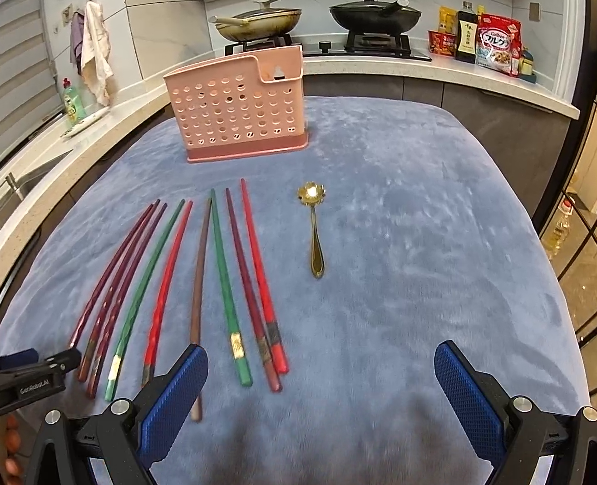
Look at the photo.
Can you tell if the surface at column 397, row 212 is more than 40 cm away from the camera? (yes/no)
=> No.
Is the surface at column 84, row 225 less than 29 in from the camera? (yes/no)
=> Yes.
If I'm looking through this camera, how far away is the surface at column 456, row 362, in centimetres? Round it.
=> 8 cm.
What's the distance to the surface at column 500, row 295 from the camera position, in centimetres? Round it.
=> Around 19 cm.
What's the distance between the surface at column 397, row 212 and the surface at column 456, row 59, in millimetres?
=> Approximately 971 mm.
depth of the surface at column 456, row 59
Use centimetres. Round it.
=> Somewhere near 77 cm.
